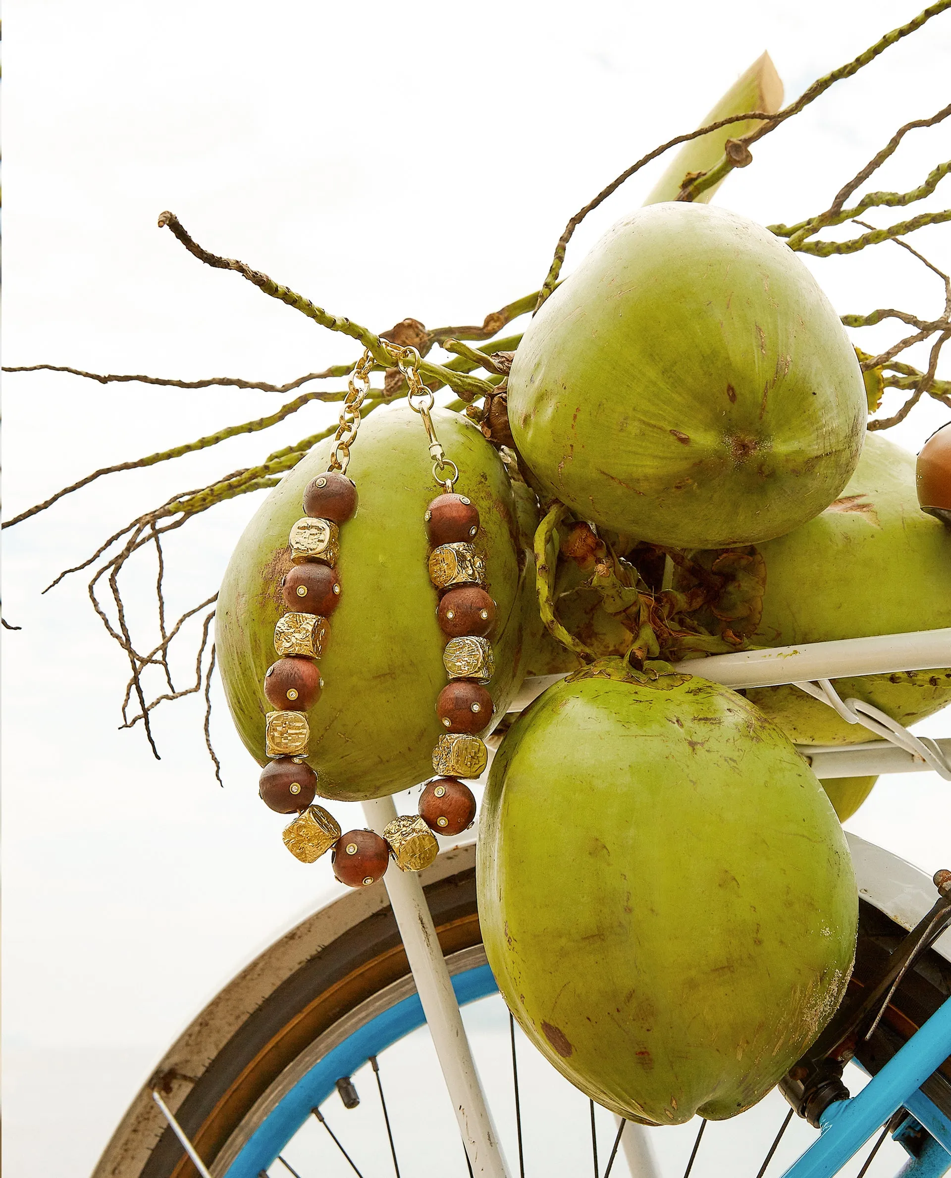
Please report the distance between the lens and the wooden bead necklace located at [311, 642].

~27.7in

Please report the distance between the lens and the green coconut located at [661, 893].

~25.4in

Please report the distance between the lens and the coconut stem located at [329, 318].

~29.0in

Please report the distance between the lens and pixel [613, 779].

~26.0in

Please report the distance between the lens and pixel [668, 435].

~26.8in

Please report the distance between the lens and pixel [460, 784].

~28.5in

